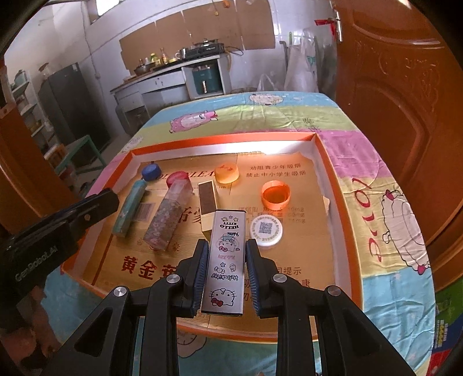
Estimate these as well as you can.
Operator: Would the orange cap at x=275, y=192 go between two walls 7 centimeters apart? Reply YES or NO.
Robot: YES
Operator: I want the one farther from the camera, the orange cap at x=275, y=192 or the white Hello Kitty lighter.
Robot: the orange cap
